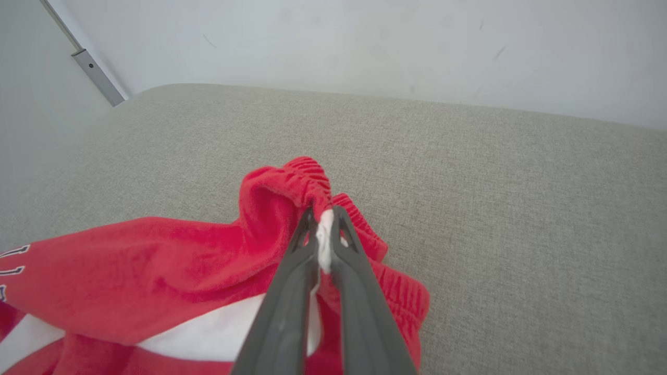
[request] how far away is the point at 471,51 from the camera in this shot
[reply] 36.7 centimetres
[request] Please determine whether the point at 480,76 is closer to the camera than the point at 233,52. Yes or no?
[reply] Yes
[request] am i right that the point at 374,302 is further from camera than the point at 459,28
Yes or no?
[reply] No
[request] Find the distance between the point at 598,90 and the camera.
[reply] 33.0 centimetres
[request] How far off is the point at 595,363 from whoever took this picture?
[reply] 10.7 centimetres
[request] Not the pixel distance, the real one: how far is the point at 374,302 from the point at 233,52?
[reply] 62.1 centimetres
